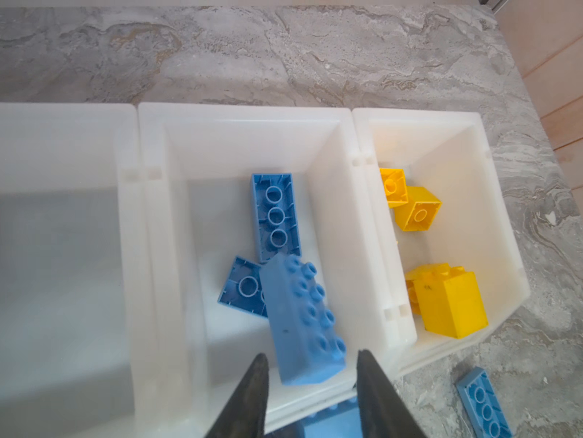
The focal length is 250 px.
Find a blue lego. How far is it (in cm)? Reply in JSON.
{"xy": [298, 318], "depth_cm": 13.1}
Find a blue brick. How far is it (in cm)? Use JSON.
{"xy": [243, 294], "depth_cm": 16.8}
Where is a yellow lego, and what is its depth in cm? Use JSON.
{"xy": [415, 215], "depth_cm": 23.5}
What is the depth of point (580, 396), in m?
0.292
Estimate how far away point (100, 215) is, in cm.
17.2
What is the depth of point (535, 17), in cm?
38.6
